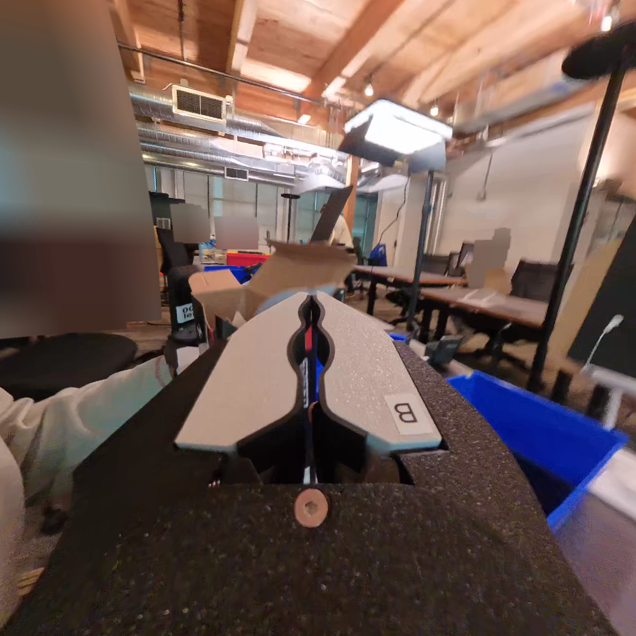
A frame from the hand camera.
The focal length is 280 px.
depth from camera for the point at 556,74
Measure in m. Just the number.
2.67
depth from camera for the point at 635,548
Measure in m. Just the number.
0.34
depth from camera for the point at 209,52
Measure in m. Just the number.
3.79
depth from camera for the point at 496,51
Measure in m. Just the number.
2.95
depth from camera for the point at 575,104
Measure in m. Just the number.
3.56
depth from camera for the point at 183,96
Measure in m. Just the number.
3.78
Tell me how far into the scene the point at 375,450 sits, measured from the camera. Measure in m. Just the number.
0.07
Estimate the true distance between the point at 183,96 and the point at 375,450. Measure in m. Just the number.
5.15
